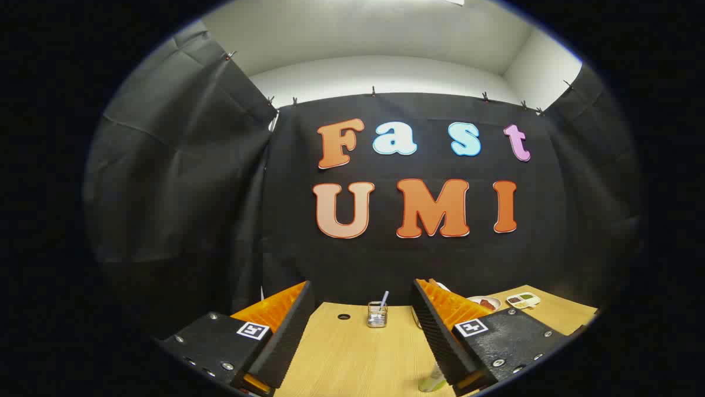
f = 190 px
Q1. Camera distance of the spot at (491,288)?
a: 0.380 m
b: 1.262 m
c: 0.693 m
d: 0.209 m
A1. c

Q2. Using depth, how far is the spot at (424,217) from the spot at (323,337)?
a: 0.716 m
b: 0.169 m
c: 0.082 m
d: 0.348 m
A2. a

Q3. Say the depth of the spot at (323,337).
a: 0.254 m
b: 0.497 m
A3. b

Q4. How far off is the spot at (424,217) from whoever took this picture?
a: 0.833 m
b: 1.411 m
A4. a

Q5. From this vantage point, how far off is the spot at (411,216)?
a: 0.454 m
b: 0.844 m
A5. b

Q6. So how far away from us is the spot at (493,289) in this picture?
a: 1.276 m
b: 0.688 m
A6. b

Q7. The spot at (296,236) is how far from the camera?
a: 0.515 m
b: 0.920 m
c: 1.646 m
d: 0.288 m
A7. b

